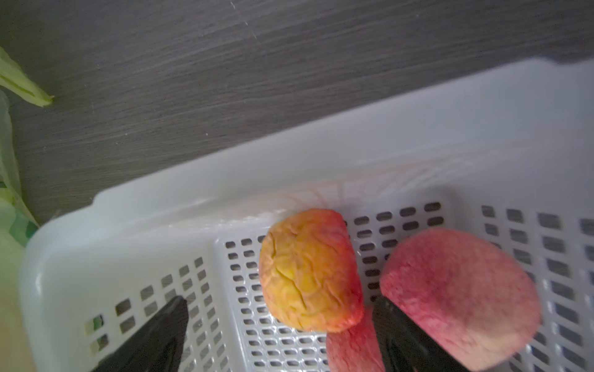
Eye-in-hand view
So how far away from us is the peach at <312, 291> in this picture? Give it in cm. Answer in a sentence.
The camera is 10.5 centimetres from the peach at <312, 291>.
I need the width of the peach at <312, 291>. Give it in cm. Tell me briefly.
About 5.4 centimetres across.
